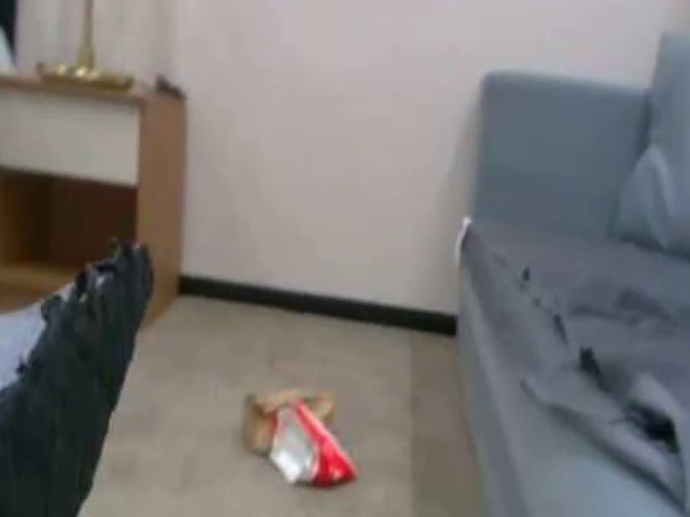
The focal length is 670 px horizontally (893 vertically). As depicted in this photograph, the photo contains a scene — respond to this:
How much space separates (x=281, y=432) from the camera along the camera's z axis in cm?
117.9

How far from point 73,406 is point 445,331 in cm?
191.1

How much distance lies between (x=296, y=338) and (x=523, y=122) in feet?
2.408

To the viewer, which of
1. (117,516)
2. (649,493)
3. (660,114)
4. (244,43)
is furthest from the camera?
(244,43)

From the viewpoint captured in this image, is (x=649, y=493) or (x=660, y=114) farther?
(x=660, y=114)

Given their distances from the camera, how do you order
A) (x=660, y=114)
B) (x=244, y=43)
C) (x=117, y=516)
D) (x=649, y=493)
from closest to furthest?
(x=649, y=493), (x=117, y=516), (x=660, y=114), (x=244, y=43)

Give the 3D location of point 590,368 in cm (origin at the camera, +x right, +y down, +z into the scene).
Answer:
(24.6, 8.3, 65.5)

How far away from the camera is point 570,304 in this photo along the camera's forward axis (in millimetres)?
845

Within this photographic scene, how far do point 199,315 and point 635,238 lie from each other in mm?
1149

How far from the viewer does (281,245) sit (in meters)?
1.970

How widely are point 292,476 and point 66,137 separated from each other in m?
0.912

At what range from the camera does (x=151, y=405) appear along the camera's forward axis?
4.386ft

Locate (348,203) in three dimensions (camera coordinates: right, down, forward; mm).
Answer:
(11, -120, 1940)

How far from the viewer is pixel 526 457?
0.631 metres

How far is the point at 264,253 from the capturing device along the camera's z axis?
1.977 m

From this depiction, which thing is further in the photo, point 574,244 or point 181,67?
point 181,67

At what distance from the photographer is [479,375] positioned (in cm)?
107.1

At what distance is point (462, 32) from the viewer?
185.1cm

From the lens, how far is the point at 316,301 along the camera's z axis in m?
1.983

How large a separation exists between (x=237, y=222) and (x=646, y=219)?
1.114m

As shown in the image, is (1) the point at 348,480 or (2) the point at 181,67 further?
(2) the point at 181,67

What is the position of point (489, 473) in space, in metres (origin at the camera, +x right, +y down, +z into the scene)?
(0.197, 0.221, 0.897)

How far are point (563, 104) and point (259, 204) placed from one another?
0.873 metres
